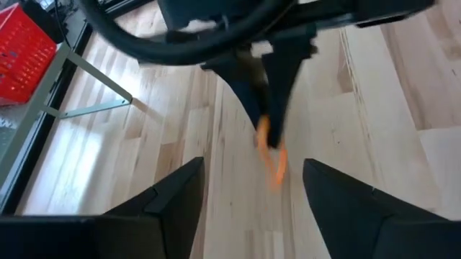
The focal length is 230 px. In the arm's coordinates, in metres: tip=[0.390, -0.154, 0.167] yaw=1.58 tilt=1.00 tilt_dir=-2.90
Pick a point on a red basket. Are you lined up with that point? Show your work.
Red basket: at (27, 47)
Where the gripper would land if it went straight down: (295, 233)
Error right in the image: about -0.263 m
Error up in the image: about 0.195 m
Image right, in the arm's axes = (cos(yaw), sin(yaw)) = (cos(1.58), sin(1.58)) = (-0.009, 1.000)
Image up, in the arm's axes = (-sin(yaw), cos(yaw)) = (-1.000, -0.009)
Move = error right * image right + error up * image up = -0.263 * (-0.009, 1.000) + 0.195 * (-1.000, -0.009) = (-0.193, -0.265) m
Goal = tip + move = (0.390, -0.154) + (-0.193, -0.265) = (0.197, -0.419) m
Length of the move = sqrt((-0.193)^2 + (-0.265)^2) = 0.328 m
Lined up (within 0.02 m)? 0.328 >= 0.02, so no
